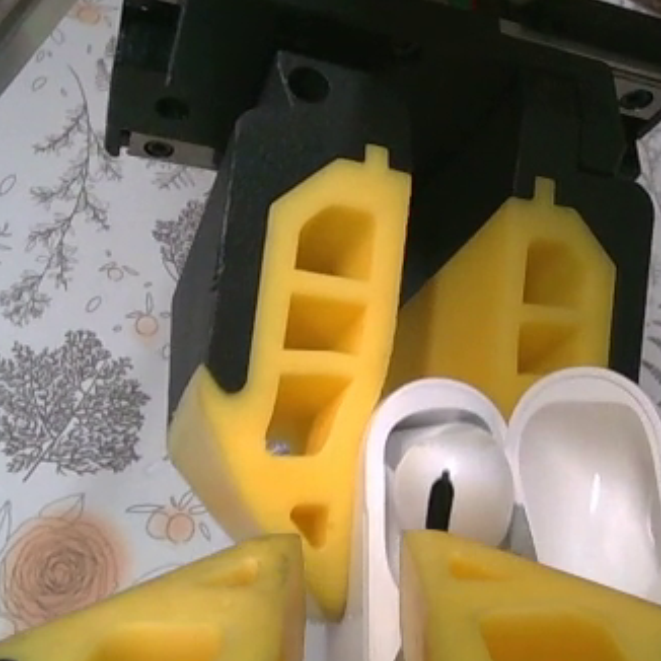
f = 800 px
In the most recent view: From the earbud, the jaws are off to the left as seen in the photo.
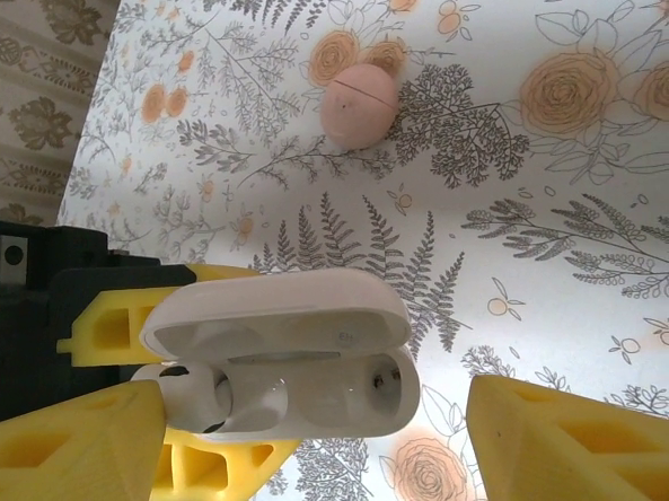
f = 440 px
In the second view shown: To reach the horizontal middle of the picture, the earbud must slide right.
